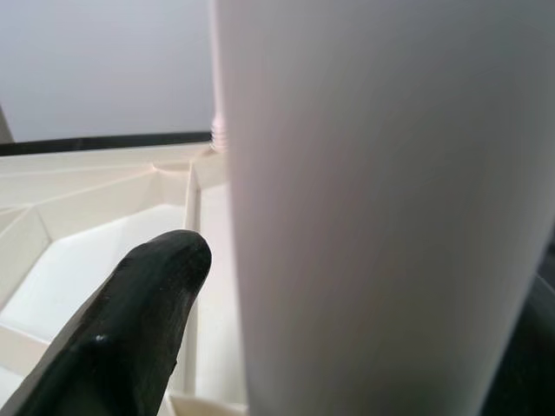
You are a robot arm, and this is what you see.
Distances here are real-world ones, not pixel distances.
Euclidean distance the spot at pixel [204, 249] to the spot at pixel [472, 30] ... 8.6 centimeters
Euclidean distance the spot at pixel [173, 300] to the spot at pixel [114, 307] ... 1.4 centimeters
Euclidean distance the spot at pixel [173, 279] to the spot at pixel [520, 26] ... 9.9 centimeters
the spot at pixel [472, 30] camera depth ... 8.0 centimeters
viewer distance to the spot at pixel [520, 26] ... 8.3 centimeters
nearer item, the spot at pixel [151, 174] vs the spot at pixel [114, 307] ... the spot at pixel [114, 307]
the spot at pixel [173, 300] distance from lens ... 7.2 centimeters
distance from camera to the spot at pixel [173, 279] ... 7.4 centimeters
